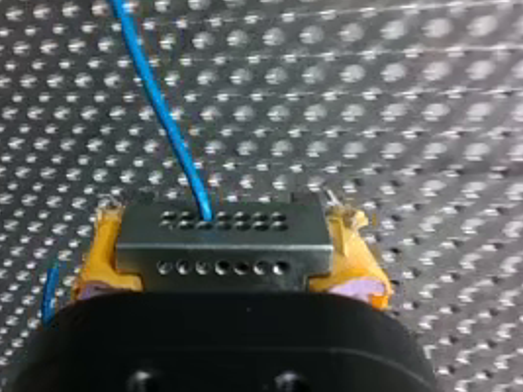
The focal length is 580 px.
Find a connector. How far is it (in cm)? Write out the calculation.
Position in the image: (220, 226)
Edge pixels: (112, 244), (331, 241)
Span in the image = √((331 − 112)² + (244 − 241)²) = 219 px
Real span ≈ 4.4 cm
Distance = focal length × real span ÷ span in the image = 580 × 4.4 ÷ 219 = 11.7 cm
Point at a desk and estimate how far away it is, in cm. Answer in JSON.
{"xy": [445, 102], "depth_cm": 29.1}
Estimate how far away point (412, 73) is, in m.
0.292
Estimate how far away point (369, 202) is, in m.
0.324
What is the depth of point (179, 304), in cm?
8.5
